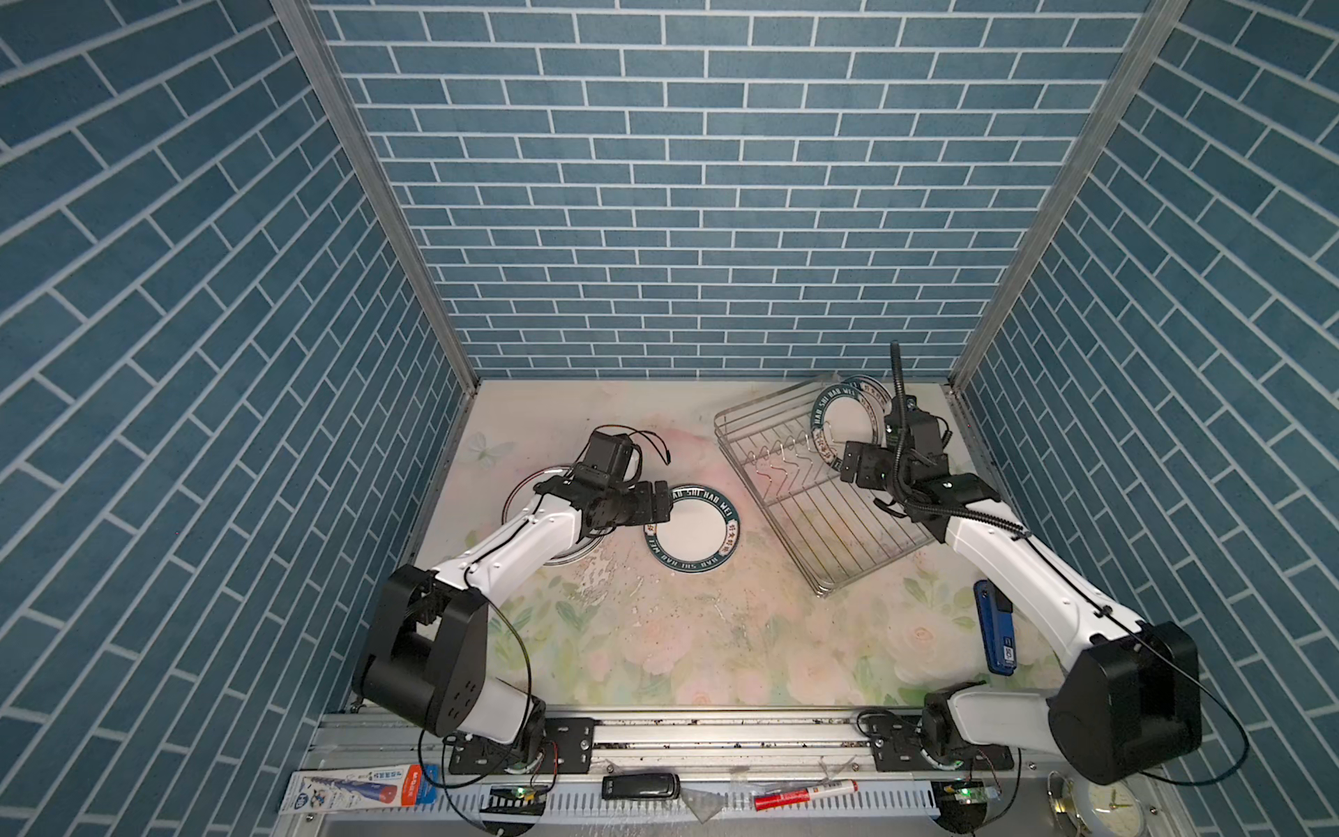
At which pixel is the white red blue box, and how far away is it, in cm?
(409, 780), 71.0 cm
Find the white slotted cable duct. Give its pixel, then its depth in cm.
(900, 798), 71.9 cm
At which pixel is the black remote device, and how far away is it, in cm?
(634, 784), 73.8 cm
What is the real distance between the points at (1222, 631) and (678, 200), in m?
1.007
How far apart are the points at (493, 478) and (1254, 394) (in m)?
1.193
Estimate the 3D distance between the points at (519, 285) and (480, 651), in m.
0.802
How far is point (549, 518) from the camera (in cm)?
58.1
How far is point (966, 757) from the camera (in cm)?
69.0
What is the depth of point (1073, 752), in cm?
44.9
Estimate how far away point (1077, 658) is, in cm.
42.4
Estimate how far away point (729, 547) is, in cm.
93.7
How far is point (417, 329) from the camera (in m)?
1.055
